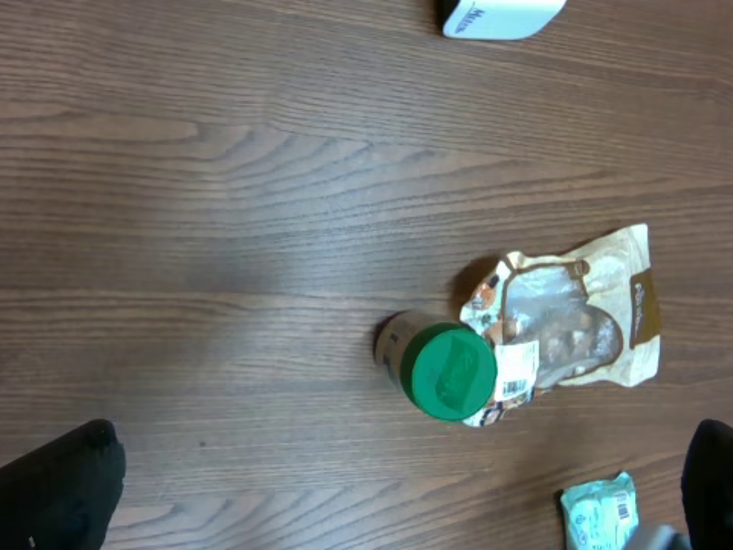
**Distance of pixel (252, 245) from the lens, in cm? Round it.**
About 38cm.

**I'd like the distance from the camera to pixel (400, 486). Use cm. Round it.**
About 43cm.

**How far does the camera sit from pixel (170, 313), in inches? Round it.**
About 14in.

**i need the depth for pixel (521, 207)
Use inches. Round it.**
About 17in.

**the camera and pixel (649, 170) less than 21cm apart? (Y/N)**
N.

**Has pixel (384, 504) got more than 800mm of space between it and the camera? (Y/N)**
N.

